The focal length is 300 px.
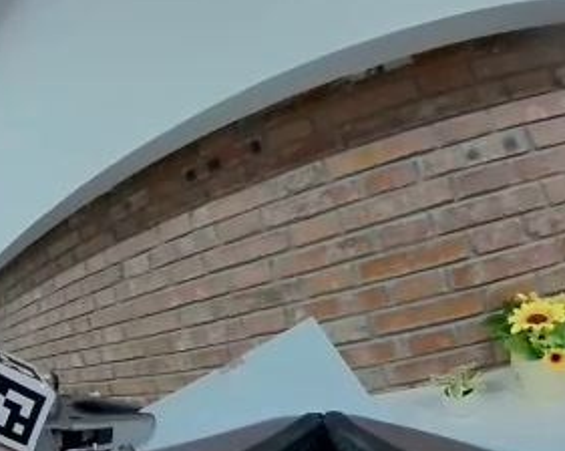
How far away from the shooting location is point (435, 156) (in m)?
0.559

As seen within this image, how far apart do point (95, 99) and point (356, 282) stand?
804mm

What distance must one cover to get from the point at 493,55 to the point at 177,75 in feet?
2.185

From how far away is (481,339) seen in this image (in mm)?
499

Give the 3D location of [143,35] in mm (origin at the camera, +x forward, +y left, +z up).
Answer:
(692, 349, 473)

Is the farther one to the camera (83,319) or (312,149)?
(83,319)

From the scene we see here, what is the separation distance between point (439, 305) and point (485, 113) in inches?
15.84

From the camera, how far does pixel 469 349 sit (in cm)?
50.7

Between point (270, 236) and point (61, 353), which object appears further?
point (61, 353)

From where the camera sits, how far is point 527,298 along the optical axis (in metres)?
0.400

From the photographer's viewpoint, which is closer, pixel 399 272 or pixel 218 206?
pixel 399 272

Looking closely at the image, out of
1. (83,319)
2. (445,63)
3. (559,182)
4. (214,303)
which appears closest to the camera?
(559,182)

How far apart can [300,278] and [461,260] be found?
0.339 meters

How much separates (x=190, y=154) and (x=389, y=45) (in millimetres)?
524

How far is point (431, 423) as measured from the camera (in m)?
0.399

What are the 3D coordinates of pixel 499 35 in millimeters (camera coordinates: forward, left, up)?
(511, -441, 428)

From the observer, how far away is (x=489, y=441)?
0.296 metres

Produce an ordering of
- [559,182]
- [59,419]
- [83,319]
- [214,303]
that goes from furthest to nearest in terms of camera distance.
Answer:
1. [83,319]
2. [214,303]
3. [559,182]
4. [59,419]

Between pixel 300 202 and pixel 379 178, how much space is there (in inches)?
6.85

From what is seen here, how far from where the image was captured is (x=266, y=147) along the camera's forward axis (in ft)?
2.294

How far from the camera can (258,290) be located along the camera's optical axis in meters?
0.689

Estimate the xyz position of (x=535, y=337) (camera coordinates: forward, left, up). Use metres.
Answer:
(0.340, -0.378, -0.158)

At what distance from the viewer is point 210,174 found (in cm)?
75.4
